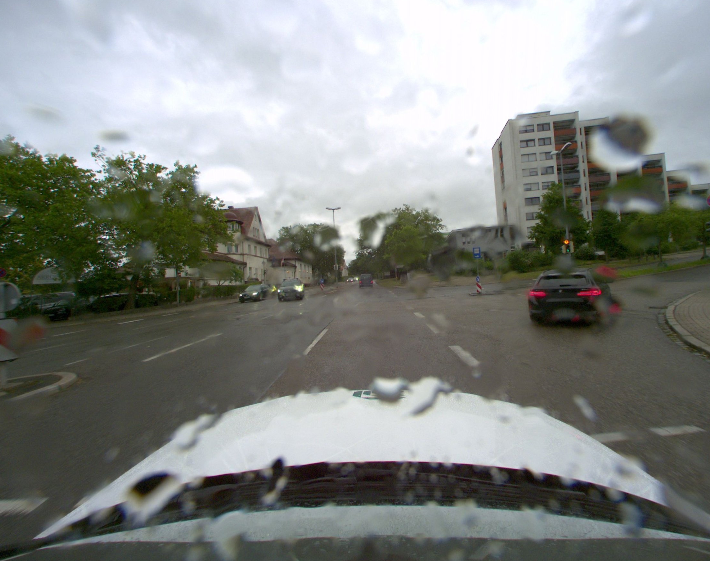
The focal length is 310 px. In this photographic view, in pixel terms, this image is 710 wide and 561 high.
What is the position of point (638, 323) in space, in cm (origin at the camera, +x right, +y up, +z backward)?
(740, -110, -772)

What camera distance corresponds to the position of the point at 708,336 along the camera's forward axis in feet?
18.7

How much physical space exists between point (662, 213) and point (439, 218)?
53651 mm

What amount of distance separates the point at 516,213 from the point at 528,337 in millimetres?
54098

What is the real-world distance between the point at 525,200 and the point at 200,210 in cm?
5205

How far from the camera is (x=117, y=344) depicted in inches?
216

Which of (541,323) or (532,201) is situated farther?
(532,201)

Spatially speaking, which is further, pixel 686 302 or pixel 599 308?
pixel 686 302

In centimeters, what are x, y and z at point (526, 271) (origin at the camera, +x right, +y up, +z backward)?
(2343, 124, -4100)

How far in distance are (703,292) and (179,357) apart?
18.5m

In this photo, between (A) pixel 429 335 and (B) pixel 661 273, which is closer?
(A) pixel 429 335

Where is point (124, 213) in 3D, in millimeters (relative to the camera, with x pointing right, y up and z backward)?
(-15273, 4419, -21699)

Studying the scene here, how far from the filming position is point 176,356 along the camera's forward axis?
688cm

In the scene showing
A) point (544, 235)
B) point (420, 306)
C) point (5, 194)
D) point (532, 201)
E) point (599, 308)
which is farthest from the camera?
point (532, 201)

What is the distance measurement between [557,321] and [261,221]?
52.3 metres

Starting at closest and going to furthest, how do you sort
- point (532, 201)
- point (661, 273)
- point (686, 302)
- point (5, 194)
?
point (686, 302) < point (5, 194) < point (661, 273) < point (532, 201)

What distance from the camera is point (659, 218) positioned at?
24203 mm

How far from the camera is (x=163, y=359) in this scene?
22.0ft

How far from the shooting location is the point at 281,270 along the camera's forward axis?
53.9 metres

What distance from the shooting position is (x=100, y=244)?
23688 mm

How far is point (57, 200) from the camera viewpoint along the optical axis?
68.3 ft

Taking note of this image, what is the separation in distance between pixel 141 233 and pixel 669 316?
82.7ft

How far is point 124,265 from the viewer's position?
22131 millimetres
